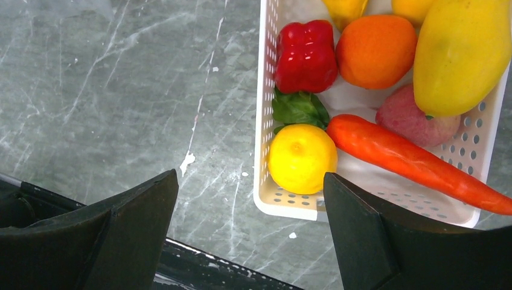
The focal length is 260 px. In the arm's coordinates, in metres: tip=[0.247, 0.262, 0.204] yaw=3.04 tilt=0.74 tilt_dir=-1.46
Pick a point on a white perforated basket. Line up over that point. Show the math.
White perforated basket: pixel (263, 121)
Where the gripper would land: (278, 144)
Offset right in the image: about -0.016 m
Offset up in the image: about 0.025 m
Image right, in the arm's axes = (cos(yaw), sin(yaw)) = (cos(3.04), sin(3.04)) = (-0.995, 0.101)
Image up, in the arm's axes = (-sin(yaw), cos(yaw)) = (-0.101, -0.995)
Move = offset right * image right + offset up * image up = -0.016 * (-0.995, 0.101) + 0.025 * (-0.101, -0.995) = (0.013, -0.026) m
New position = tip + move = (0.247, 0.262) + (0.013, -0.026) = (0.260, 0.236) m
Length of the move = sqrt(0.013^2 + (-0.026)^2) = 0.029 m
Lined up to begin with (within 0.02 m)? 0.029 >= 0.02, so no
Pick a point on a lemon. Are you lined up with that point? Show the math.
Lemon: pixel (301, 158)
Where the gripper would land: (278, 144)
Offset right in the image: about 0.023 m
Offset up in the image: about -0.012 m
Image right, in the arm's axes = (cos(yaw), sin(yaw)) = (cos(3.04), sin(3.04)) = (-0.995, 0.101)
Image up, in the arm's axes = (-sin(yaw), cos(yaw)) = (-0.101, -0.995)
Move = offset right * image right + offset up * image up = 0.023 * (-0.995, 0.101) + (-0.012) * (-0.101, -0.995) = (-0.022, 0.014) m
New position = tip + move = (0.247, 0.262) + (-0.022, 0.014) = (0.225, 0.276) m
Length of the move = sqrt((-0.022)^2 + 0.014^2) = 0.026 m
Lined up (within 0.02 m)? 0.026 >= 0.02, so no
